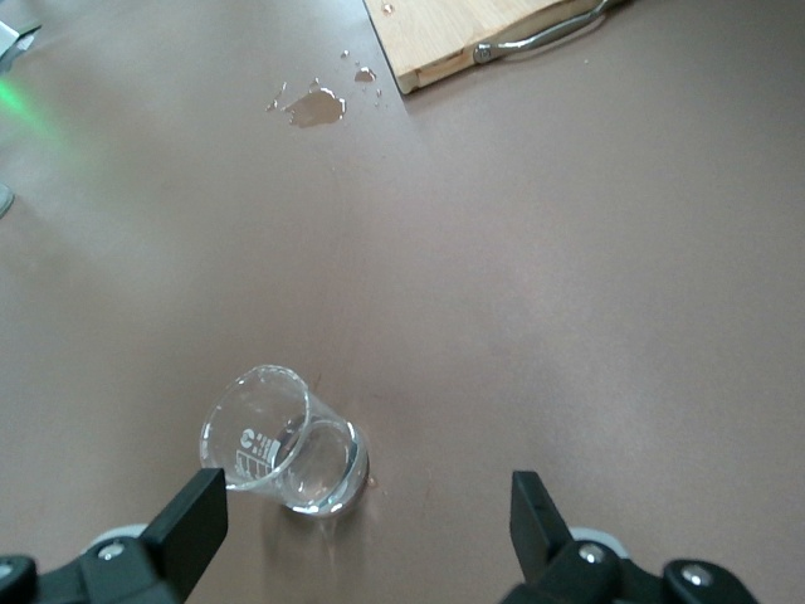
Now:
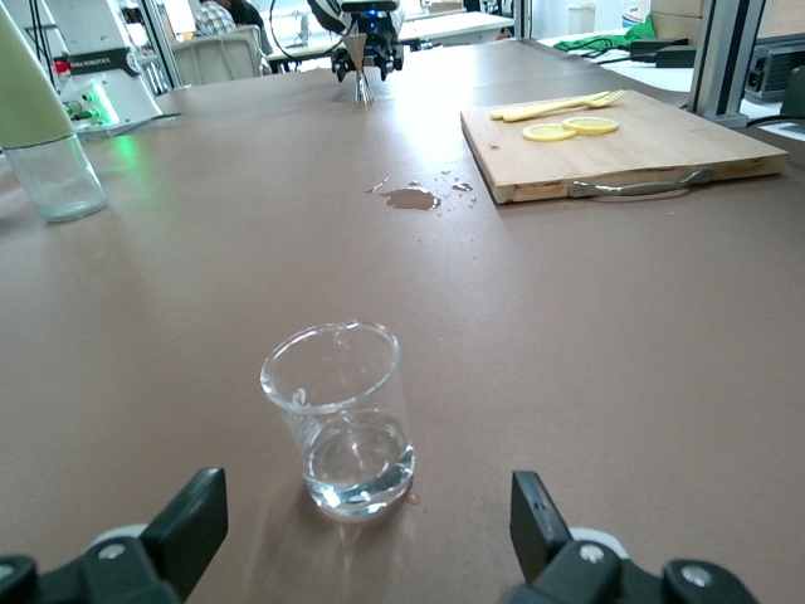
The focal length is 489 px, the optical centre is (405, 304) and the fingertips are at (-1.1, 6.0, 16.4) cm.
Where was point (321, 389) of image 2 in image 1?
[264, 425]
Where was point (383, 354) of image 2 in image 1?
[304, 384]
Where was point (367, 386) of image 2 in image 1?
[302, 414]
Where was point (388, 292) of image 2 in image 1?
[313, 250]
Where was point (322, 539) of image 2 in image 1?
[308, 535]
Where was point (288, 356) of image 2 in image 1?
[225, 410]
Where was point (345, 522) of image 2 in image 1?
[323, 517]
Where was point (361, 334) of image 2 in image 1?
[280, 371]
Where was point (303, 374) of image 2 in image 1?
[243, 420]
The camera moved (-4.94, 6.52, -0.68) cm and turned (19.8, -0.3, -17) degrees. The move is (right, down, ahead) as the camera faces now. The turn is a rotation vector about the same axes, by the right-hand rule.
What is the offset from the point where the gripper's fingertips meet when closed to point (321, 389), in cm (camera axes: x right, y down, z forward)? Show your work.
In image 1: (264, 425)
Lens distortion: small
Corrected for the turn = (264, 425) rotated by (-19.8, 0.3, 17) degrees = (186, 569)
Shift in y = 569 − 389 = 180 px
Pixels from centre = 569 − 304 = 265 px
Depth = (focal length × move down − pixels from centre × move ahead) ÷ shift = (489 × 6.52 − 265 × (-0.68)) ÷ 180 = (3188.28 − (-180.2)) ÷ 180 = 3368.48 ÷ 180 = 18.7 cm
Right of the camera = (x − centre x) × depth ÷ focal length = (321 − 405) × 18.7 ÷ 489 = -3.2 cm
Down from the camera = (y − centre y) × depth ÷ focal length = (389 − 304) × 18.7 ÷ 489 = 3.3 cm
Offset = (right, down, depth) − fingertips = (-3.2, 3.3, 18.7) − (-1.1, 6.0, 16.4) = (-2.1, -2.7, 2.3) cm
Between the fingers? no
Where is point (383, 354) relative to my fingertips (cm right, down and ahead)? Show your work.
In image 1: (304, 384)
Lens distortion: small
Corrected for the turn = (304, 384) rotated by (-19.8, 0.3, 17) degrees = (247, 534)
Shift in y = 534 − 354 = 180 px
Pixels from centre = 534 − 304 = 230 px
Depth = (focal length × move down − pixels from centre × move ahead) ÷ shift = (489 × 6.52 − 230 × (-0.68)) ÷ 180 = (3188.28 − (-156.4)) ÷ 180 = 3344.68 ÷ 180 = 18.6 cm
Right of the camera = (x − centre x) × depth ÷ focal length = (383 − 405) × 18.6 ÷ 489 = -0.8 cm
Down from the camera = (y − centre y) × depth ÷ focal length = (354 − 304) × 18.6 ÷ 489 = 1.9 cm
Offset = (right, down, depth) − fingertips = (-0.8, 1.9, 18.6) − (-1.1, 6.0, 16.4) = (0.3, -4.1, 2.2) cm
Between the fingers? no
